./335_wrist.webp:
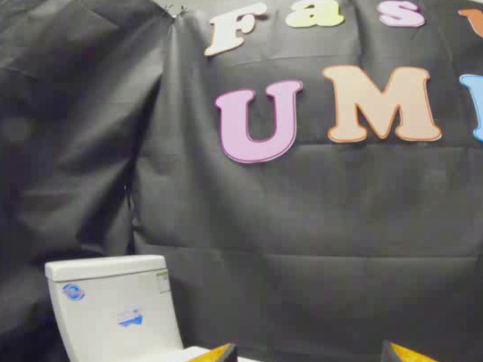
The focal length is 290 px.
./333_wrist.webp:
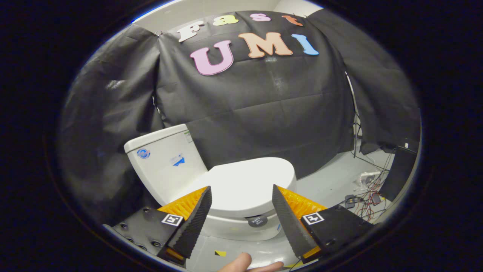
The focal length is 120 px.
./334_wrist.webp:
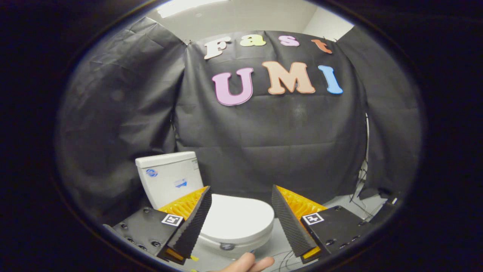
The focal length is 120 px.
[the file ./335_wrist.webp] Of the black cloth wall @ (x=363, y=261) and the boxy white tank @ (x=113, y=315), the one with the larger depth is the black cloth wall.
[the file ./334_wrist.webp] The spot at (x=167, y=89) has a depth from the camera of 705 mm.
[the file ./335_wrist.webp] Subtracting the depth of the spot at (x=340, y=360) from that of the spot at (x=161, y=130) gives 425 mm.
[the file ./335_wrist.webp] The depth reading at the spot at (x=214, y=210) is 929 mm.
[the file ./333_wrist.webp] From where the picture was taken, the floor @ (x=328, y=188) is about 618 mm away.
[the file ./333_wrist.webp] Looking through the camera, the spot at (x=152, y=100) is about 657 mm away.
